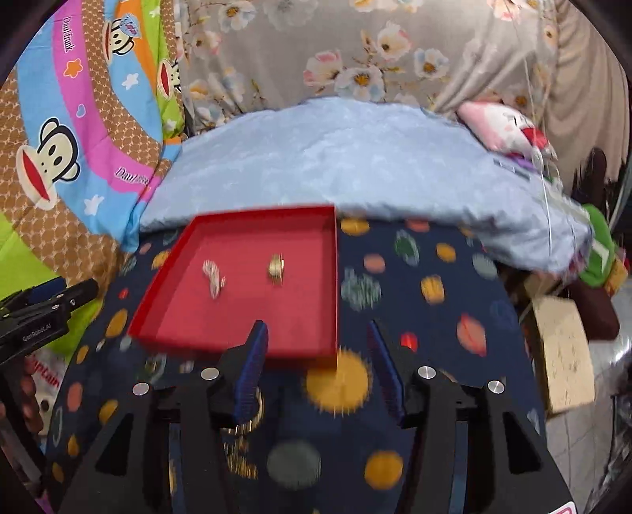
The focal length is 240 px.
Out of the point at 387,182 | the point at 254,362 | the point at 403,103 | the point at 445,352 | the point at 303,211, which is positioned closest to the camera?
the point at 254,362

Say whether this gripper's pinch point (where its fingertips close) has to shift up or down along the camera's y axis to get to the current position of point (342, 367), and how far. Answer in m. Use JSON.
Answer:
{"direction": "down", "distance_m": 0.068}

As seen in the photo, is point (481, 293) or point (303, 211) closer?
point (481, 293)

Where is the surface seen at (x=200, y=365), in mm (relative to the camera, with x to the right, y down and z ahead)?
(-134, 114, 240)

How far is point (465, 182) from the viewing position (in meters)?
0.460

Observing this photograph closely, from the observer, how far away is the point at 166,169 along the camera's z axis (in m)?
0.575

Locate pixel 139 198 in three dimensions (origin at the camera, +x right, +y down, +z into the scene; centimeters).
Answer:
(-41.9, -15.9, 44.8)

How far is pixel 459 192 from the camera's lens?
424 millimetres

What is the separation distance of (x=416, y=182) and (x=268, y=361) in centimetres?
43.2

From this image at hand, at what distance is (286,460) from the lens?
0.559ft

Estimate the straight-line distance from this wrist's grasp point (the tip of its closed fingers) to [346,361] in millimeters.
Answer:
132

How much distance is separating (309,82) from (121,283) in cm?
103.9

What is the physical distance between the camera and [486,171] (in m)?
0.523

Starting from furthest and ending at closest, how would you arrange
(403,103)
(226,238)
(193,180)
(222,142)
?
(403,103)
(222,142)
(193,180)
(226,238)

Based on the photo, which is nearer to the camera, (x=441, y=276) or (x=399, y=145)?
(x=441, y=276)

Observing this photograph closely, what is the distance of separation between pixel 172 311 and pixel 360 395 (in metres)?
0.268

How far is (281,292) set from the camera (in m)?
0.315

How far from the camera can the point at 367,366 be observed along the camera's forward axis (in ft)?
0.772

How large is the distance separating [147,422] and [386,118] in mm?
1052

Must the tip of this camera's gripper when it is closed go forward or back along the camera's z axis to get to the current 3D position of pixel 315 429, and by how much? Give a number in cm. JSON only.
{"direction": "forward", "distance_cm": 6.3}

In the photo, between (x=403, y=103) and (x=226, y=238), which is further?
(x=403, y=103)

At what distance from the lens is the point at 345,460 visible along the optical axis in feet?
0.552

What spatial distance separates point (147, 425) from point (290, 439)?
7.16 inches

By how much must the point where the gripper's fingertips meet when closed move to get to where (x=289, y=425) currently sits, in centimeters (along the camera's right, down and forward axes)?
(-2.7, 11.5, 6.7)

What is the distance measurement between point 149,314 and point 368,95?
1136 mm

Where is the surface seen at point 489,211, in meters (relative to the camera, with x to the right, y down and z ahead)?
(0.332, -0.105, 0.381)

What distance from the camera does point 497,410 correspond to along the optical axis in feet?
0.167
